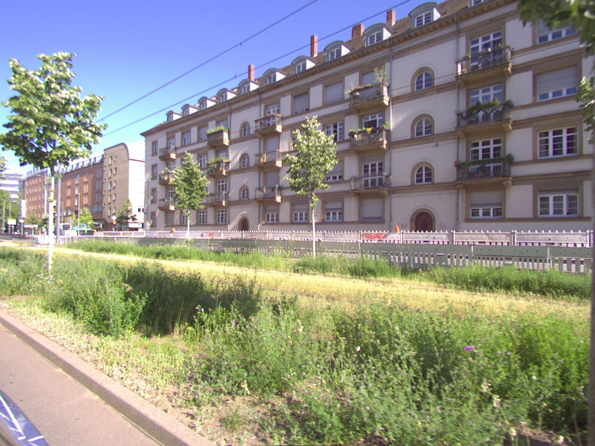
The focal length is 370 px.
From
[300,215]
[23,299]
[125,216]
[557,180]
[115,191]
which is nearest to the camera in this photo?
[23,299]

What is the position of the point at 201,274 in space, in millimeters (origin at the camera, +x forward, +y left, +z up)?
(13392, 3443, -1787)

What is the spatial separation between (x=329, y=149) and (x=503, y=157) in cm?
1226

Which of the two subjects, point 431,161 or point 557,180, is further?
point 431,161

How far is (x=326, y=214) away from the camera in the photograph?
1204 inches

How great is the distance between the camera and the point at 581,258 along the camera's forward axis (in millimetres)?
10498

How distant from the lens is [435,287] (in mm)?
10322

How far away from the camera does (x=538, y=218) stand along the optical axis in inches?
804

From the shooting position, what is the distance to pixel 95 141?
904 centimetres

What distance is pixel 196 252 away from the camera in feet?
64.5

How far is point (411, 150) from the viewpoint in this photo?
25.5 meters

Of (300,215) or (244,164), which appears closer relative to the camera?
(300,215)

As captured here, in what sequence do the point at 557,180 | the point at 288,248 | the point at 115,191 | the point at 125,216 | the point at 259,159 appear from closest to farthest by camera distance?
the point at 288,248 → the point at 557,180 → the point at 259,159 → the point at 125,216 → the point at 115,191

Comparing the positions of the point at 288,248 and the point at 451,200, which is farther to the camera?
the point at 451,200

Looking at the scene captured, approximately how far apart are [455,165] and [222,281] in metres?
17.1

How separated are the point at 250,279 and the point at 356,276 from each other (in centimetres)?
360

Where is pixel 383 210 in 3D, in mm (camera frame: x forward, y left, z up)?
(26811, -6271, 874)

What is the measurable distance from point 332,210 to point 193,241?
11.7m

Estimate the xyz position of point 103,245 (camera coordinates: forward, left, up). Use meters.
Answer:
(27.50, 14.31, -1.64)

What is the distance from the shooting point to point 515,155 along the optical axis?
69.6 feet

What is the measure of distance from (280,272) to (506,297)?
25.6 ft

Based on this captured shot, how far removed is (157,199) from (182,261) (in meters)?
33.0

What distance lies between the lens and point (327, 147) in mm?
15809
